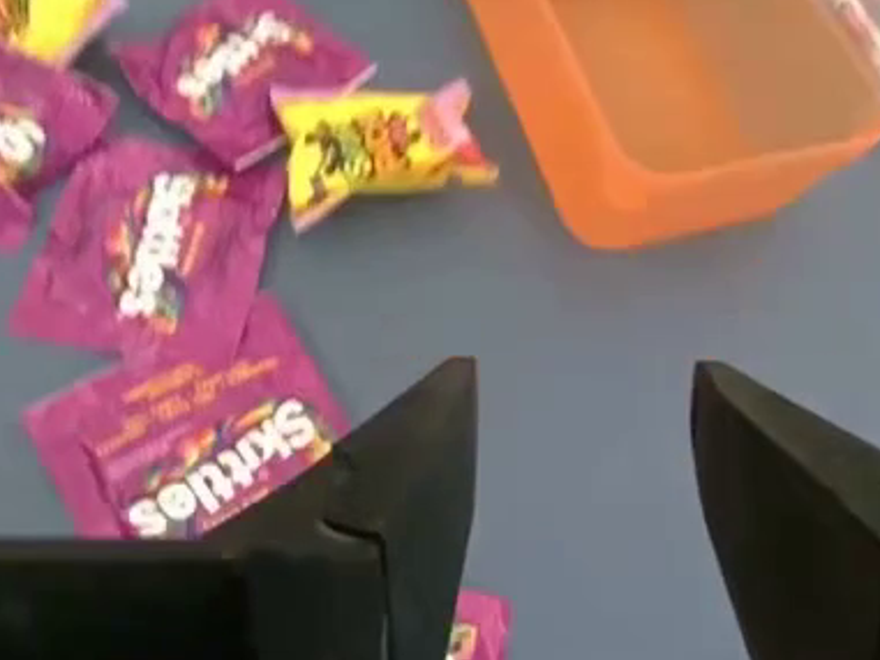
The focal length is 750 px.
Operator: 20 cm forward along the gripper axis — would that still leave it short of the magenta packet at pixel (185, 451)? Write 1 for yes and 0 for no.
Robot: 0
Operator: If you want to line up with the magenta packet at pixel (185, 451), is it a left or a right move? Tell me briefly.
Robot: From what I can see, left.
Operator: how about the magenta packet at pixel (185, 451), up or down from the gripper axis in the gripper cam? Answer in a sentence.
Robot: Shift down, then it points at the magenta packet at pixel (185, 451).
